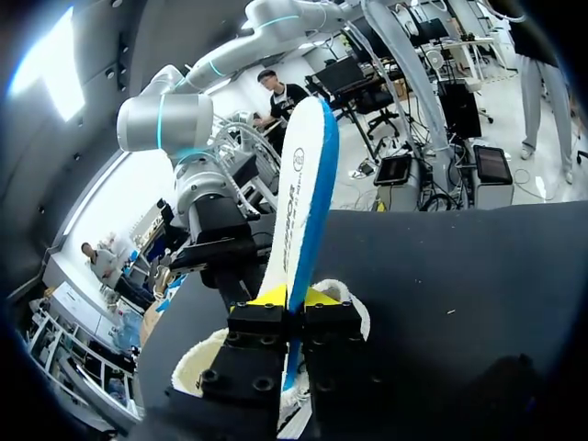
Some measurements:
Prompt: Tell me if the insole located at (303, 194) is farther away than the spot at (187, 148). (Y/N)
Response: N

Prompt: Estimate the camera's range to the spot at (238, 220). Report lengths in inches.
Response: 8.5 inches

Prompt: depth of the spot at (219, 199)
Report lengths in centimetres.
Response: 23.8 centimetres

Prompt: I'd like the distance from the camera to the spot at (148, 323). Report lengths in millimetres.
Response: 989 millimetres

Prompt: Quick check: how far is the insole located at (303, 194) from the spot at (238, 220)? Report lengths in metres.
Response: 0.150 metres

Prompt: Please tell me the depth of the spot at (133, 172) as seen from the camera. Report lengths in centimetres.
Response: 313.3 centimetres

